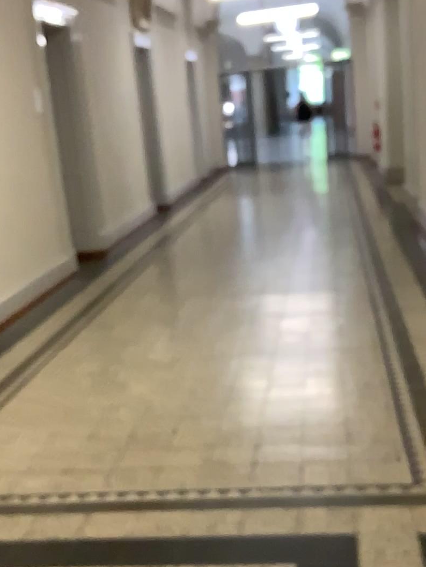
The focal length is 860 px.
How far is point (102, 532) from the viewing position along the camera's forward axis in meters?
3.12

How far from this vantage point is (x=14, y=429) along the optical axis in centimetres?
427

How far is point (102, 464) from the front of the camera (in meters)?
3.73

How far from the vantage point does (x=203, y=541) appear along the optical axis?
2.99 meters

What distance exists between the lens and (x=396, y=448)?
3624 millimetres

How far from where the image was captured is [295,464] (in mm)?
3551
